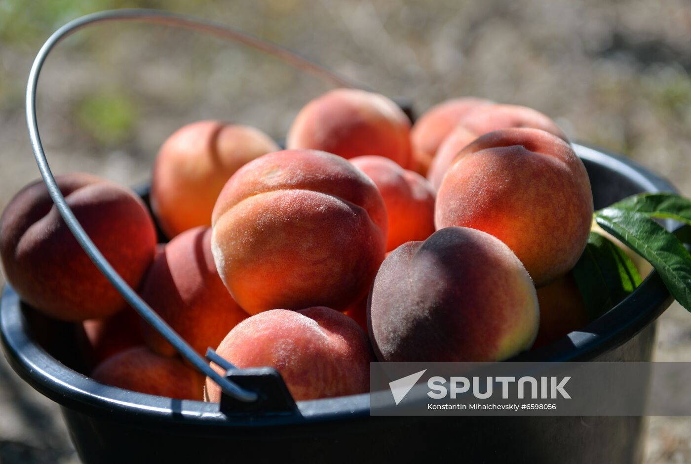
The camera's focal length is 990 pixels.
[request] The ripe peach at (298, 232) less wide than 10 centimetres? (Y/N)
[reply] Y
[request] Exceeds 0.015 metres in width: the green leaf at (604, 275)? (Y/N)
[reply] Y
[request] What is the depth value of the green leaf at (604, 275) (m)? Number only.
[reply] 0.438
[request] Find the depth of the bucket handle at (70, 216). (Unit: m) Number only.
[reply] 0.389
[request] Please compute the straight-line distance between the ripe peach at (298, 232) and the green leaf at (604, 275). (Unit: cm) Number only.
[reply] 13.8
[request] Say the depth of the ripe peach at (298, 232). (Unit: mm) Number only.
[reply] 414
